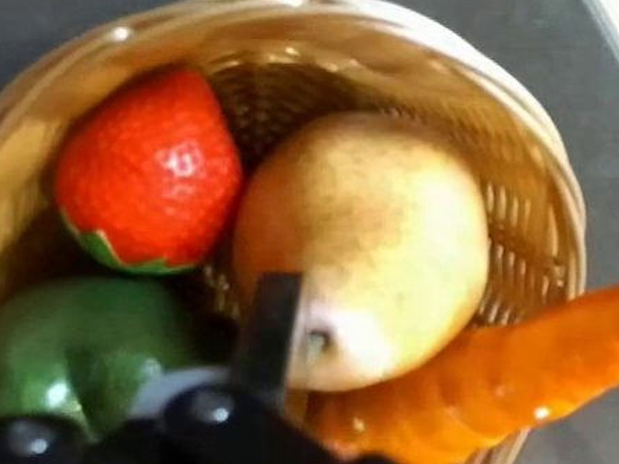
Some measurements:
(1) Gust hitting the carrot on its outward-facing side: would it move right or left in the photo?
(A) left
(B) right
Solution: A
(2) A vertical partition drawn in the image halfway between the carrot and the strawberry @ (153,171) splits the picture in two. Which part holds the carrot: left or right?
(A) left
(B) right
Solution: B
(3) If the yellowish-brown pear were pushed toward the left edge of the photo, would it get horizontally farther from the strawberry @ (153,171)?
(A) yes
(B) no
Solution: B
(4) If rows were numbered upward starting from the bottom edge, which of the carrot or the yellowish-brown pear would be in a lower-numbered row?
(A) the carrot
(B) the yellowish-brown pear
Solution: A
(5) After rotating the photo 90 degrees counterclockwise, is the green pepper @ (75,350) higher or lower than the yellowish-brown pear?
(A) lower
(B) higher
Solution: A
